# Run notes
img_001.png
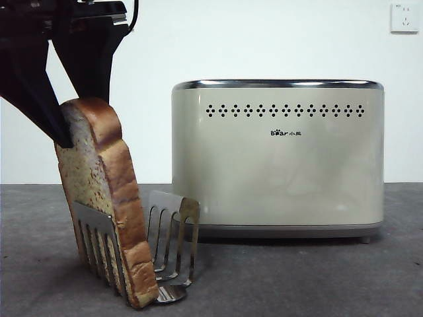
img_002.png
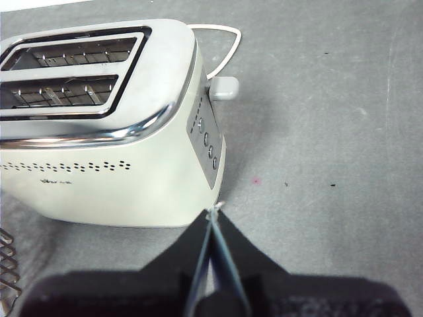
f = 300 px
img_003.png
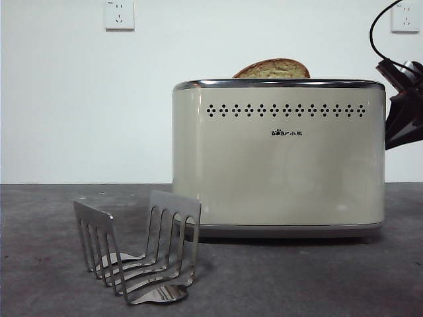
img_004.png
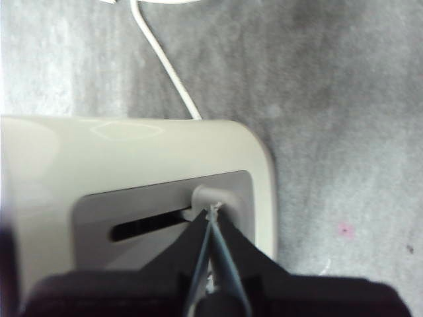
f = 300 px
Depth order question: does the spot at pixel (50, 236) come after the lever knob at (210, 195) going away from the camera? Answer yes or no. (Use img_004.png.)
No.
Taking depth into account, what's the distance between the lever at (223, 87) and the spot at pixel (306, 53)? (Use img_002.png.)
0.271 meters.
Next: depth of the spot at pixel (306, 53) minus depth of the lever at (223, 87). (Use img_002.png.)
0.209 meters.
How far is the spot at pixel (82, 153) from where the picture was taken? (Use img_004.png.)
0.121 meters.
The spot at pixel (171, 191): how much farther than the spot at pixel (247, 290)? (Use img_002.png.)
0.207 meters.
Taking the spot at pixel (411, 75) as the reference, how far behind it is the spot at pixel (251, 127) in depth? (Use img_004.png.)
0.077 meters.
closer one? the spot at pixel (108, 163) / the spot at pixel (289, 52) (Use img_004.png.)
The spot at pixel (108, 163).
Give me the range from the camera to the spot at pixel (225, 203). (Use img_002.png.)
0.362 meters.
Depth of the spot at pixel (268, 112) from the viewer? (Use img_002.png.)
0.432 meters.
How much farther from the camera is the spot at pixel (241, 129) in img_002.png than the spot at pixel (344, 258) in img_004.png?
0.227 meters.
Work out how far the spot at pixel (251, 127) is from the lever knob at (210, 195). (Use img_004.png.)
0.103 meters.
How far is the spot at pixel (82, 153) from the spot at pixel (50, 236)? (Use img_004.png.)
0.035 meters.
